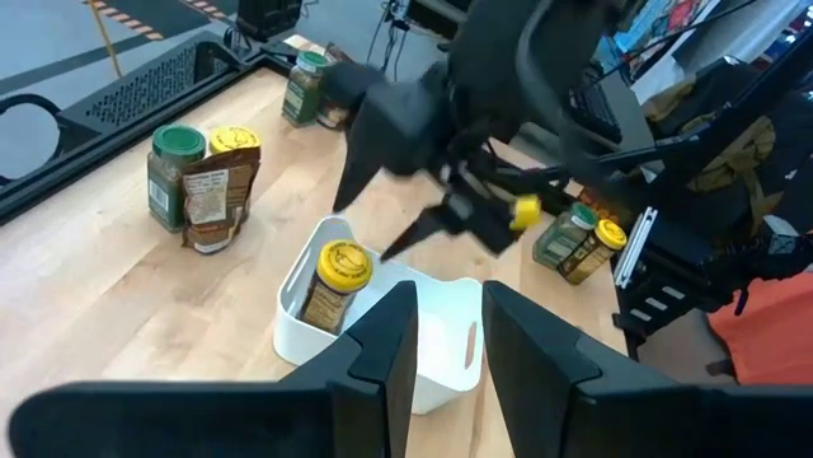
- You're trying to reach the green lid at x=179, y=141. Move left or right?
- left
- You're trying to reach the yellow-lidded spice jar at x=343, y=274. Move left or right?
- left
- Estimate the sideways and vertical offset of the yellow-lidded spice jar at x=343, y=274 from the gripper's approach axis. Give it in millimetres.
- 67 mm to the left, 95 mm down
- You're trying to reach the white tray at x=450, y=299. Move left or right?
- right
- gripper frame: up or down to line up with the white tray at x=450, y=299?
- down
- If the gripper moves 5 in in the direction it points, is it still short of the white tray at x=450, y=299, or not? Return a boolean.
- true
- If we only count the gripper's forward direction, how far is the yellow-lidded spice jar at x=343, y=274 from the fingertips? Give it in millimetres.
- 217 mm
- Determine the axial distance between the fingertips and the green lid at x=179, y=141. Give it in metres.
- 0.291 m
